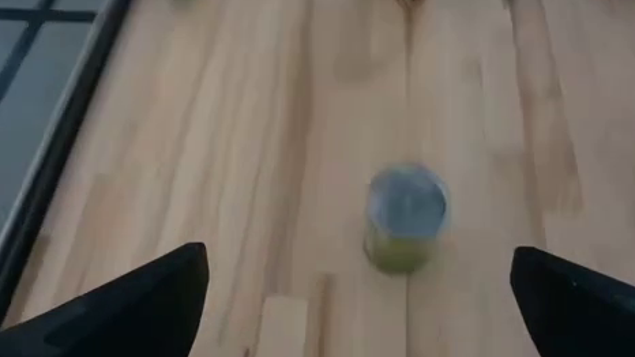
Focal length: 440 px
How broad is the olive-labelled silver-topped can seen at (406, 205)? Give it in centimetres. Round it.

It's about 6 centimetres across.

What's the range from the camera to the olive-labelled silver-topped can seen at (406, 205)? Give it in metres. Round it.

Looks like 0.36 metres.

